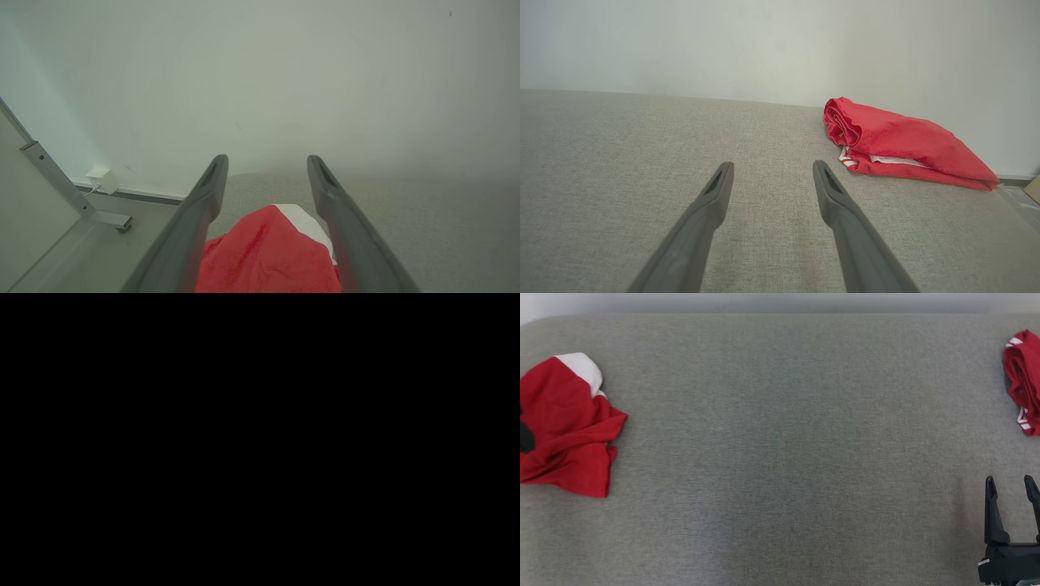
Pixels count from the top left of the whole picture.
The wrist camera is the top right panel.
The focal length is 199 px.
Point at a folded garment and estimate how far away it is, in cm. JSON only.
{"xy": [901, 142], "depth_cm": 23.9}
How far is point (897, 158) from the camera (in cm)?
23.5
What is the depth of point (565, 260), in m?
0.129
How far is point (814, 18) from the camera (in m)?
0.434
